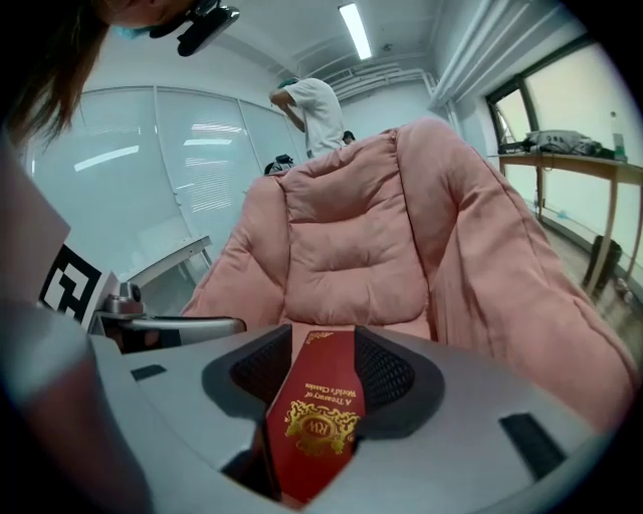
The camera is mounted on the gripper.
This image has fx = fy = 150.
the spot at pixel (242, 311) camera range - 11.6 inches
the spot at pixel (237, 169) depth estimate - 55.2 inches
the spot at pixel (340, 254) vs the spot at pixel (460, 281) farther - the spot at pixel (340, 254)
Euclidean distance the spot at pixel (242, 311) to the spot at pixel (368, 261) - 12.1 inches
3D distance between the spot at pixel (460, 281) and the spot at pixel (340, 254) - 10.8 inches
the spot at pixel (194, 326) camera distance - 3.5 inches
